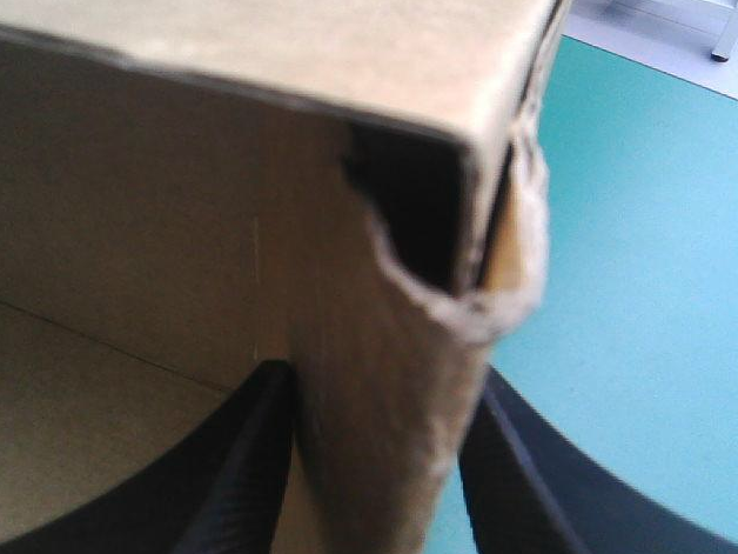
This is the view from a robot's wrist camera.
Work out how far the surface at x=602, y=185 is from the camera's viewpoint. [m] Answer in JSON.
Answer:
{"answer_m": 0.326}
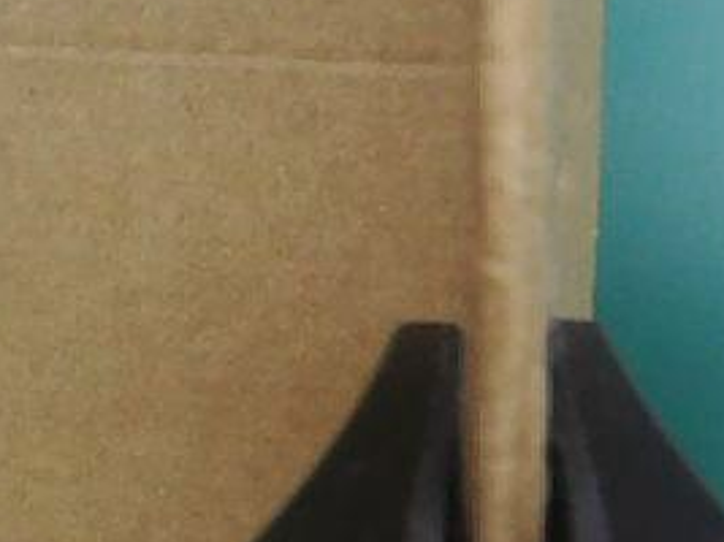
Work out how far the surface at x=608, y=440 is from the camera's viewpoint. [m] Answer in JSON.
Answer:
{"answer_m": 0.098}
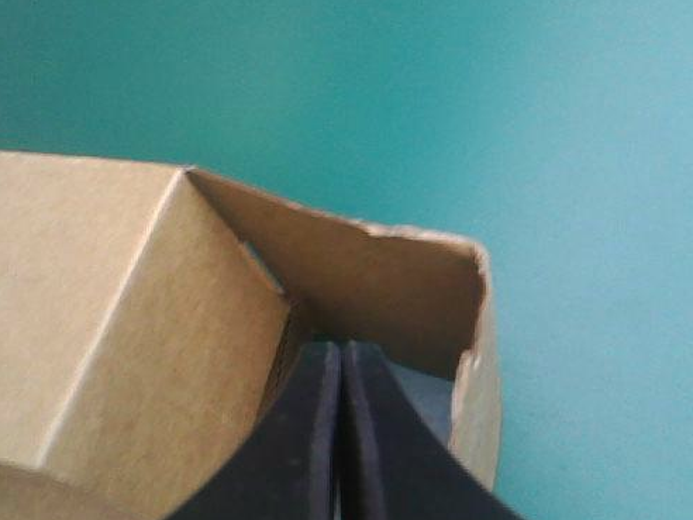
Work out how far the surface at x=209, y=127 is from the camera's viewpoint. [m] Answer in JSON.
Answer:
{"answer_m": 0.444}
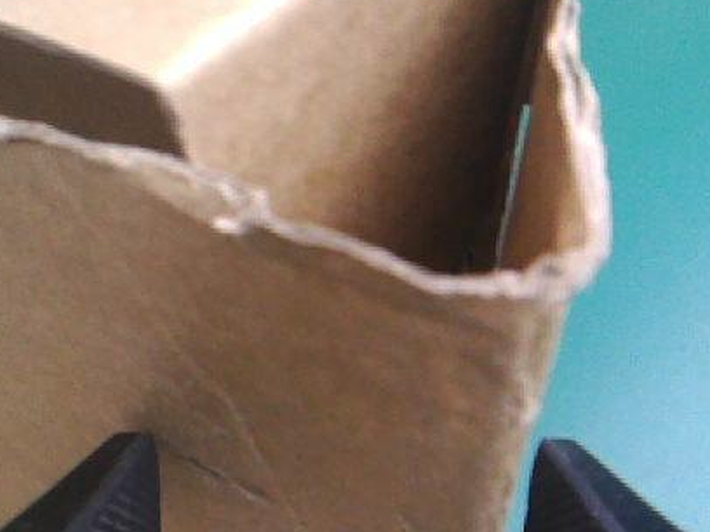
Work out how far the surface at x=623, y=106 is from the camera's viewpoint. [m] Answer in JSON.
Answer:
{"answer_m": 0.333}
